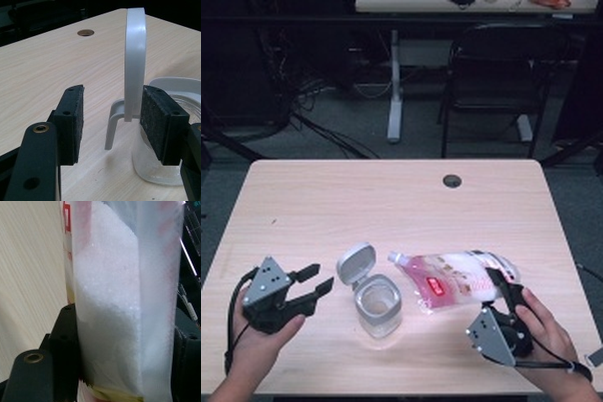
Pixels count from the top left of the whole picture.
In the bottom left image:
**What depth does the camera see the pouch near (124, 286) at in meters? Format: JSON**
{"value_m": 0.064}

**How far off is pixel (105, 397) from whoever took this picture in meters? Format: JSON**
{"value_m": 0.075}

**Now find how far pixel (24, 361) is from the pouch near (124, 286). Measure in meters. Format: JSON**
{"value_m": 0.037}

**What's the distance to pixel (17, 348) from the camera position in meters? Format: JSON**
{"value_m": 0.258}

